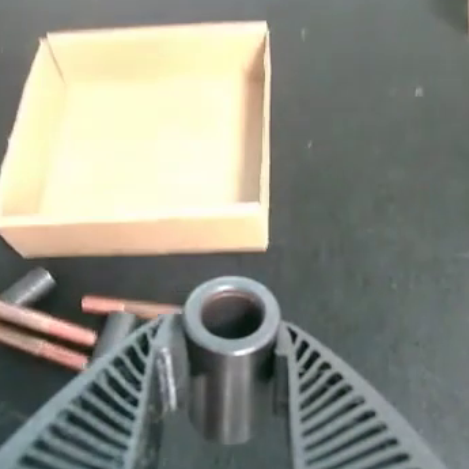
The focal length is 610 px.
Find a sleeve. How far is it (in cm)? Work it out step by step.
Position in the image: (229, 373)
Opposite edges: (190, 360), (272, 360)
Span in the image = 272 - 190 = 82 px
True span ≈ 1.7 cm
Depth = focal length × true span / span in the image = 610 × 1.7 / 82 = 12.6 cm
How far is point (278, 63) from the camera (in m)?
0.446
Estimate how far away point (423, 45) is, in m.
0.444
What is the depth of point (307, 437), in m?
0.098
